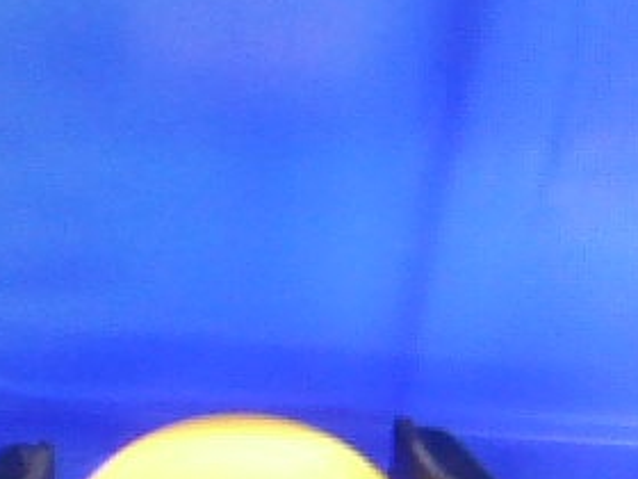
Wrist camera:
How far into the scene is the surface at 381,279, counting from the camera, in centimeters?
About 12.3 centimeters from the camera.

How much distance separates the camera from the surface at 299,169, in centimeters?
I'd say 10.0 centimeters.

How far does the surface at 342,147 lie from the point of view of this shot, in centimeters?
Roughly 9.5 centimeters from the viewpoint.

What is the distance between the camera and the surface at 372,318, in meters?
Roughly 0.134 meters from the viewpoint.

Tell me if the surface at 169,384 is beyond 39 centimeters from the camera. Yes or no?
No

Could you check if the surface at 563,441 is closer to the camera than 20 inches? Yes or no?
Yes

